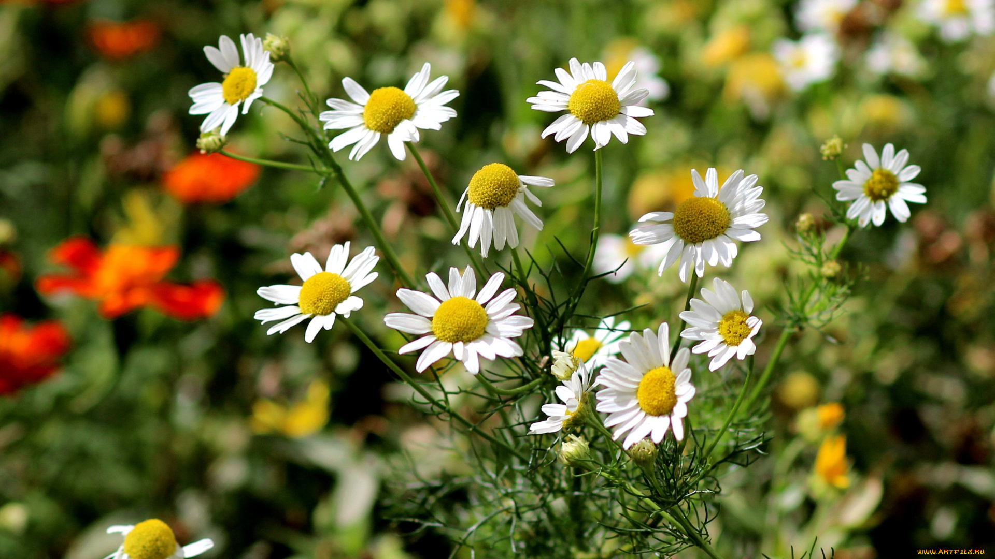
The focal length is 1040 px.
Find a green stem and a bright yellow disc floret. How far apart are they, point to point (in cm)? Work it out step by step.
Green stem: at (425, 393), depth ≈ 21.2 cm
Bright yellow disc floret: at (700, 219), depth ≈ 20.5 cm
Gap across the image ≈ 6.5 cm
Depth gap = 21.2 − 20.5 = 0.7 cm
Total distance = √(gap across the image² + depth gap²) = √(6.5² + 0.7²) = 6.5 cm
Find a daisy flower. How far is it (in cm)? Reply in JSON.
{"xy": [460, 320], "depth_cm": 20.0}
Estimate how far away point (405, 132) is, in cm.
21.4
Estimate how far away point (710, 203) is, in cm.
20.7
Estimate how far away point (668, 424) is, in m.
0.193
